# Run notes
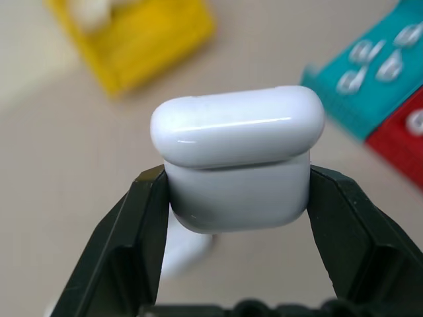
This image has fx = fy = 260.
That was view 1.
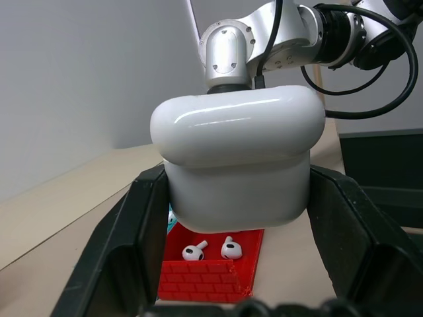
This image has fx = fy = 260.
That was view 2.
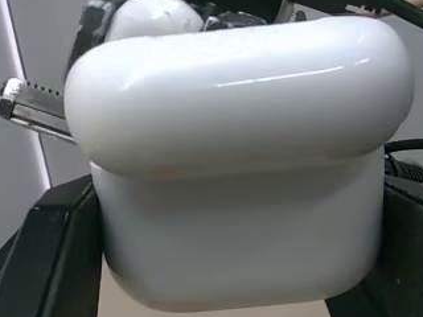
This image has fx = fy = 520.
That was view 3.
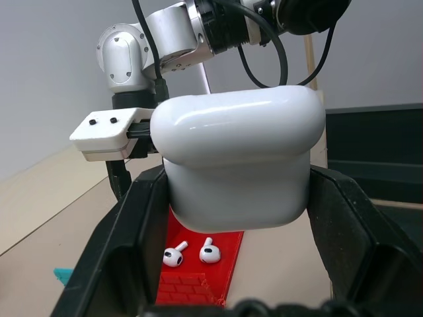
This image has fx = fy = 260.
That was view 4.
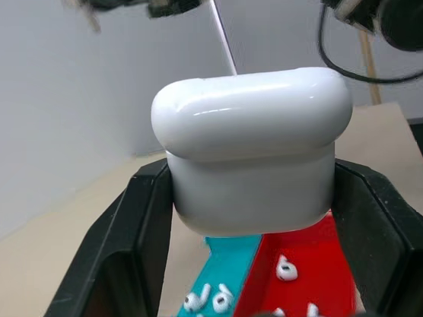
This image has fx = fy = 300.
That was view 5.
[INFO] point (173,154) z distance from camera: 3.1 in.
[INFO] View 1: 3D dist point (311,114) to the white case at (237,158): 1.0 in.
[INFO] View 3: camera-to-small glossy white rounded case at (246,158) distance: 3.0 in.
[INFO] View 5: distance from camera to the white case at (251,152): 3.0 in.
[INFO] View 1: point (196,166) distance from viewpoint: 3.1 in.
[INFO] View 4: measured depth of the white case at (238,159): 3.0 in.
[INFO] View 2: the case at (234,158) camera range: 3.0 in.
